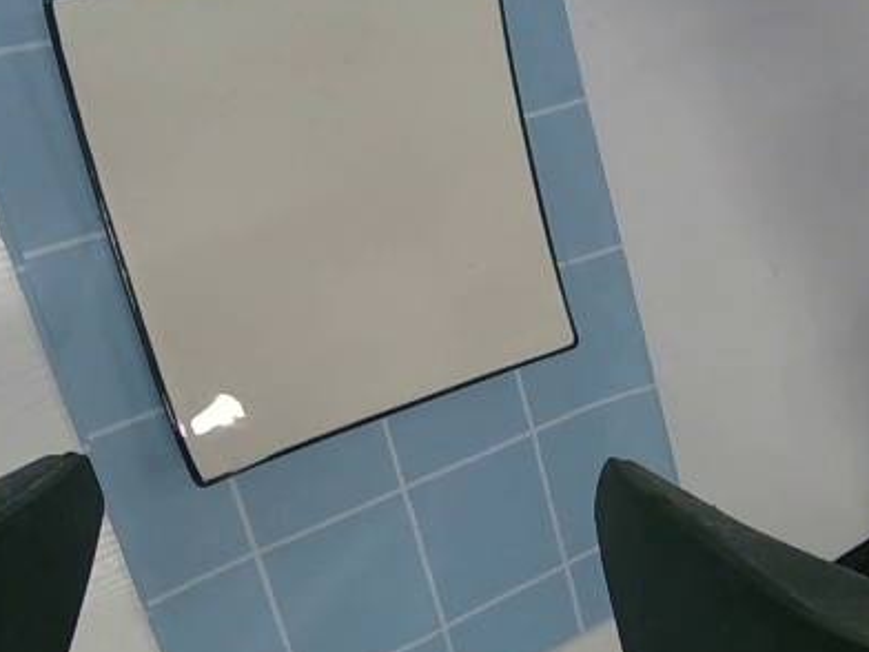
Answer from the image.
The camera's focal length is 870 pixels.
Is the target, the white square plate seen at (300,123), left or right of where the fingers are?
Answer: left
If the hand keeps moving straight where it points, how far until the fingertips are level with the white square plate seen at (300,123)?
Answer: 0.259 metres
